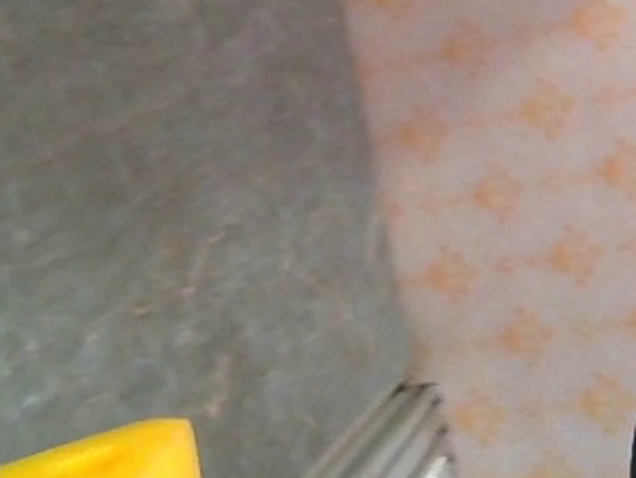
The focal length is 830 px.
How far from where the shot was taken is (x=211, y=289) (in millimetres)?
493

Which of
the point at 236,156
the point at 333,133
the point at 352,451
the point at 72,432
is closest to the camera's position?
the point at 72,432

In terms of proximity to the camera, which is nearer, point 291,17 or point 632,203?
point 291,17

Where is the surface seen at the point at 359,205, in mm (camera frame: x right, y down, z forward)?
(37, -30, 725)

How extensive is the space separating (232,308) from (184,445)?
0.423m

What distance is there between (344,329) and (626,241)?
0.288 meters

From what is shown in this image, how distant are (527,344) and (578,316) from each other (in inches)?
2.22

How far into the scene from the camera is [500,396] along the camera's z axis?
818 millimetres

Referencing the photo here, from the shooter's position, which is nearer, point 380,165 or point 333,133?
point 333,133

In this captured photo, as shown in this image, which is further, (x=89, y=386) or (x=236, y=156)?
(x=236, y=156)

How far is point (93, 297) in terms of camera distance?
400 millimetres

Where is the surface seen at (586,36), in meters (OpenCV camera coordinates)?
(0.250, -0.188, 0.736)

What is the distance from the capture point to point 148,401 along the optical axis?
428 mm

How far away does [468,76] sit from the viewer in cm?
78.5

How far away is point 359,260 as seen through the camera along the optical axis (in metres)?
0.707

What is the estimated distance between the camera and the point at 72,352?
38.4cm

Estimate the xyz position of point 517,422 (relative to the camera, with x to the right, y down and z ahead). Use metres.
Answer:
(0.195, 0.178, 0.815)

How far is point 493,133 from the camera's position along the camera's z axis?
30.86 inches

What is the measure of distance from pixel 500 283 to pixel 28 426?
53.4cm

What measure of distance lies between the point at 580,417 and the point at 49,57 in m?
0.604

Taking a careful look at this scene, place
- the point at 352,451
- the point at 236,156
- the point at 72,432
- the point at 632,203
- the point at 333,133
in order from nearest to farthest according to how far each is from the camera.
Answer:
the point at 72,432 < the point at 236,156 < the point at 352,451 < the point at 333,133 < the point at 632,203

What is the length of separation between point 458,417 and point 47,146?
56.8 cm

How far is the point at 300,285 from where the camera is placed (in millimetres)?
598
